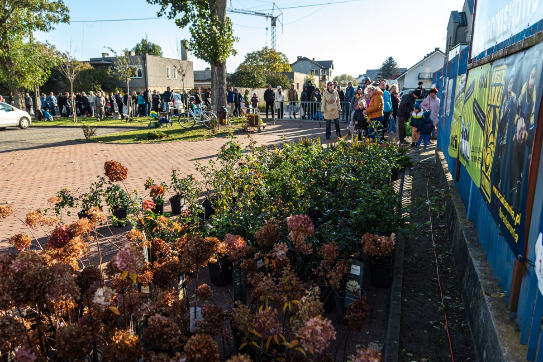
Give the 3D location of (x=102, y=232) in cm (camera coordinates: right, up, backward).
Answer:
(-258, -79, -582)

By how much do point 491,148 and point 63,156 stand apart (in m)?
12.1

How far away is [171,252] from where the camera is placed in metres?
3.12

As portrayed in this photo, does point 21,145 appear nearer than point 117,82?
Yes

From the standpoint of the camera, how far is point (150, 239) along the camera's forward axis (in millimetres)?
3969

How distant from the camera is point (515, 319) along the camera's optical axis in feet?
8.59

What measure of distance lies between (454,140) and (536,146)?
437 cm

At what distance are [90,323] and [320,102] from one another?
17.7m

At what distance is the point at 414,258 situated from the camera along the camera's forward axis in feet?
15.5

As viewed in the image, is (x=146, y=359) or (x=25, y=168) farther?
(x=25, y=168)

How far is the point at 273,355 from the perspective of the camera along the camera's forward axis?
2.28 m

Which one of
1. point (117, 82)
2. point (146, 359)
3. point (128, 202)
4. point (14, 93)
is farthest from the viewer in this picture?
point (117, 82)

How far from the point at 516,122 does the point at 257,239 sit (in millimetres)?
2030

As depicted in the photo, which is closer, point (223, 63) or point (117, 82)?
point (223, 63)

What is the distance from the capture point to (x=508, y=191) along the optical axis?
8.93 ft

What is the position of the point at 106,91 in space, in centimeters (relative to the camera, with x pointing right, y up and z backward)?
(-1808, 985, -4166)

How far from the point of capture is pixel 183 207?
6594mm

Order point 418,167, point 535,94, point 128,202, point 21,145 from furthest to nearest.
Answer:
1. point 21,145
2. point 418,167
3. point 128,202
4. point 535,94

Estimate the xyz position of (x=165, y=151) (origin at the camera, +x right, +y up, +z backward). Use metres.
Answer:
(-3.52, 0.97, -12.60)

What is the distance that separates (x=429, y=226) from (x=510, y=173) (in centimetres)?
330

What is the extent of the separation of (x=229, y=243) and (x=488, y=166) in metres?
2.44

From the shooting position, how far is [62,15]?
89.6 ft

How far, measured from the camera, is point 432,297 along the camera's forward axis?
387cm
